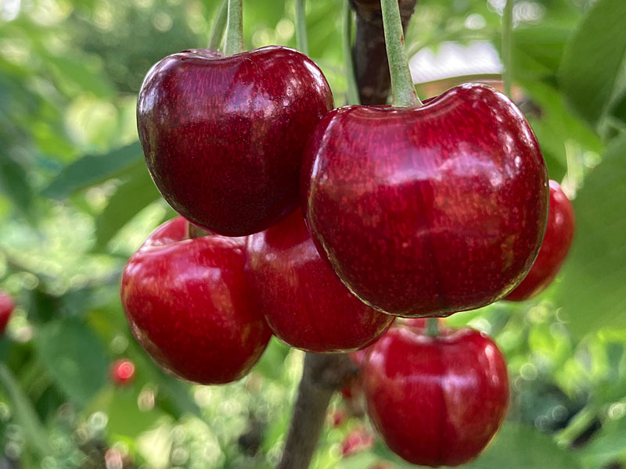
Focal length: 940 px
> Which has the lower depth value, the bright red cherry seen at (428,201) or the out-of-focus red fruit seen at (548,247)?
Options: the out-of-focus red fruit | the bright red cherry
the bright red cherry
> From the camera, how far is the green leaf seen at (93,170)?
Options: 353 mm | 214 mm
214 mm
> please estimate depth for the spot at (316,303)
Options: 139 mm | 58 mm | 90 mm
139 mm
> Tell me the distance from the viewpoint to the spot at (296,280).
Options: 74 mm | 263 mm | 139 mm | 496 mm
139 mm
